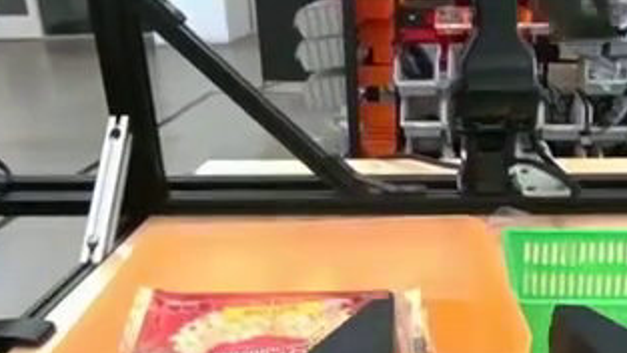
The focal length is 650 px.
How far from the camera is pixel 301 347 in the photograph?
0.382 metres

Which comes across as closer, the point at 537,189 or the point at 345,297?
the point at 345,297

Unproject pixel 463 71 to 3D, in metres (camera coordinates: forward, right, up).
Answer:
(0.605, 0.144, 0.100)

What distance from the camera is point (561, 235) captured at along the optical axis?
0.468m

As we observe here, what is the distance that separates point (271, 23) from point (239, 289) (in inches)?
148.73

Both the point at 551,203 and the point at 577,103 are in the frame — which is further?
the point at 577,103

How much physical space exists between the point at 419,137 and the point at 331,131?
24.57 inches

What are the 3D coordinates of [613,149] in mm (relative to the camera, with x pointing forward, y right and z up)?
(2114, 1038, 96)

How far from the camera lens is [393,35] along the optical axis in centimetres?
242.6

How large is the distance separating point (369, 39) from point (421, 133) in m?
0.444

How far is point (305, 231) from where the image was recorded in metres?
0.506

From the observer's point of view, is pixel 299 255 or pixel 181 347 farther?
pixel 299 255

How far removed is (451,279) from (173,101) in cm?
390.2

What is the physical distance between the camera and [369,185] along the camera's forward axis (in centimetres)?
66.0

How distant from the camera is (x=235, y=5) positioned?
510.7 cm

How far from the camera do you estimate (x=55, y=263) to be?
261.3 cm

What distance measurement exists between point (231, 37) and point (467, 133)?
4704 millimetres

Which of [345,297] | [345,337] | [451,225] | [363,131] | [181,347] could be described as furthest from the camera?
[363,131]

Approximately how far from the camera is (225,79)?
25.64 inches

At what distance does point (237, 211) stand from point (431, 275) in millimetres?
258

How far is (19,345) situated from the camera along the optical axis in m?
0.488

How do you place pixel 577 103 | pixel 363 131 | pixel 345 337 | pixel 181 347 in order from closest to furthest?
pixel 345 337, pixel 181 347, pixel 577 103, pixel 363 131

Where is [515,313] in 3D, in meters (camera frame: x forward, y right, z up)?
(0.346, 0.113, -0.077)
